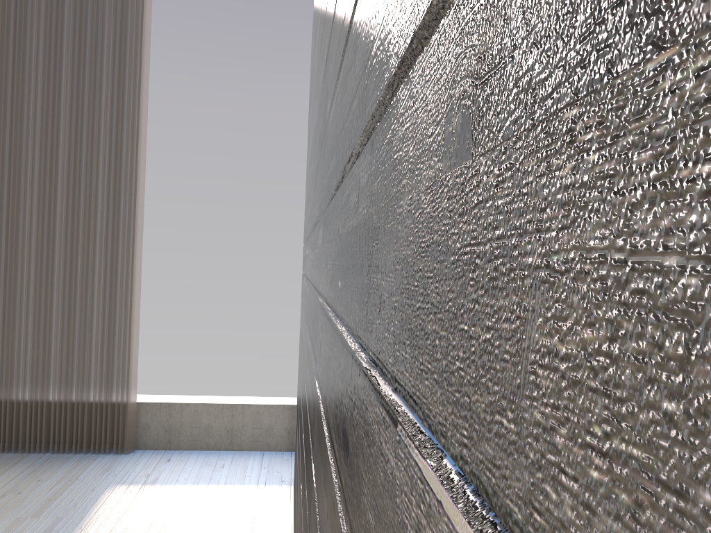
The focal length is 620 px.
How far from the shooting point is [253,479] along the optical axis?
117 inches

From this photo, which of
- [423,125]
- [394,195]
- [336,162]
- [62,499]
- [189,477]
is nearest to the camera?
[423,125]

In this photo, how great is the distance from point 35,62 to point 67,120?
1.10 feet

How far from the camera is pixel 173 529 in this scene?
239cm

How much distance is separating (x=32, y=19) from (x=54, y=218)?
1.04 meters

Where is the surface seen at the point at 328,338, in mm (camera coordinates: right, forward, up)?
(-28, 654, -76)

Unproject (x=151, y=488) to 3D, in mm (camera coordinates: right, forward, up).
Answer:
(-927, 2802, -1009)

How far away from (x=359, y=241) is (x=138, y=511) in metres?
2.55

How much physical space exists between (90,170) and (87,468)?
1514mm

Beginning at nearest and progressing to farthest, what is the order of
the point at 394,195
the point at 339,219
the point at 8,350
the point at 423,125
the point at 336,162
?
the point at 423,125
the point at 394,195
the point at 339,219
the point at 336,162
the point at 8,350

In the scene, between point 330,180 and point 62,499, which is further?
point 62,499

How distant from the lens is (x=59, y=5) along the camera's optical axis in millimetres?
3207

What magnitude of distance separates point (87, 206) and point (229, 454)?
152 cm

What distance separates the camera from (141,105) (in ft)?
10.7

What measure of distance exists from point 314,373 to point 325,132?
1.26ft

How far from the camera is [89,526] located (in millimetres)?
2384

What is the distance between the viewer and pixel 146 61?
3279 mm

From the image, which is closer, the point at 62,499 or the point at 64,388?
the point at 62,499

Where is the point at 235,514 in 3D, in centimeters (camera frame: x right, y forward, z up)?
(-50, 255, -103)

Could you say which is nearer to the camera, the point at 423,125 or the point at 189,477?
the point at 423,125

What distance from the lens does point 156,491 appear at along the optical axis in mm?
2762

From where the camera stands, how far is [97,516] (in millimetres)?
2476

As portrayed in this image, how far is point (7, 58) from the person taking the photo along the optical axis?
3188 millimetres
